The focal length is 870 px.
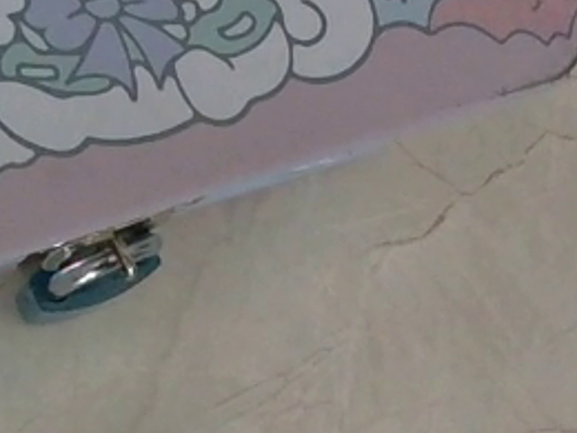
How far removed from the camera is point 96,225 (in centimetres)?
11.4

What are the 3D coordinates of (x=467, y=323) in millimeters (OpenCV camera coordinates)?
(47, 28, 224)

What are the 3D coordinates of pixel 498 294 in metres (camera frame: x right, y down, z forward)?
(0.056, 0.021, 0.230)

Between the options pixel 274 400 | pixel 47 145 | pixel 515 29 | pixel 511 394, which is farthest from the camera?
pixel 511 394

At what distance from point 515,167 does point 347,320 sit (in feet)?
0.223

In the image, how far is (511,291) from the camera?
23.2 cm

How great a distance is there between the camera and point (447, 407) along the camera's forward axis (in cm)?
21.8

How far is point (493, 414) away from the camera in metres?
0.223

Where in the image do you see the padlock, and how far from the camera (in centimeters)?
(87,274), 14.9 centimeters

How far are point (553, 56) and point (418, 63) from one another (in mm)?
28

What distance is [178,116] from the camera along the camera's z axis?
0.121 meters

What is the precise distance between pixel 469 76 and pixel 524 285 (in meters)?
0.106

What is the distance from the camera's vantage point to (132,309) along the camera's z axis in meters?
0.189

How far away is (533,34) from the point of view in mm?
149

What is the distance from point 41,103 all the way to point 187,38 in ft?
0.074

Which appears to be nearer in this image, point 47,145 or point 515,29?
point 47,145

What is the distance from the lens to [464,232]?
0.228 metres

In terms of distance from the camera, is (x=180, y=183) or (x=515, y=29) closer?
(x=180, y=183)

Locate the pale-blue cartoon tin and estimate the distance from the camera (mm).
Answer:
(54, 25), 116 mm
